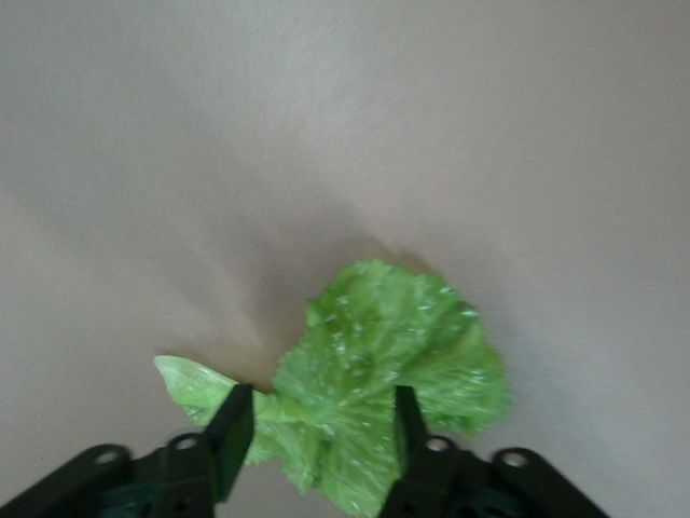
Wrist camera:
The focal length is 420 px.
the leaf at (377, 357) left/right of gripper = Right.
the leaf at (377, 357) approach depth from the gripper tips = 3.4cm.
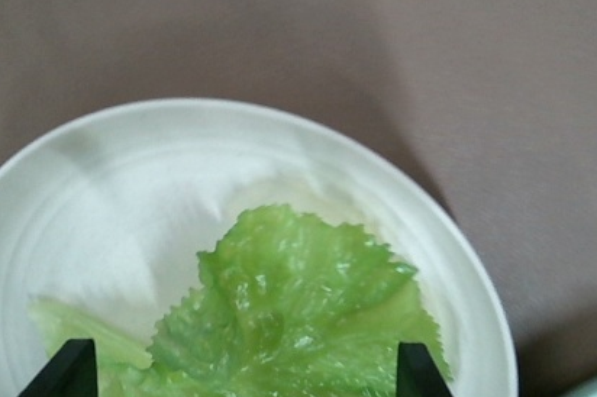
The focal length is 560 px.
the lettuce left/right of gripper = Right.
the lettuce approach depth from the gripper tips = 5.1cm.
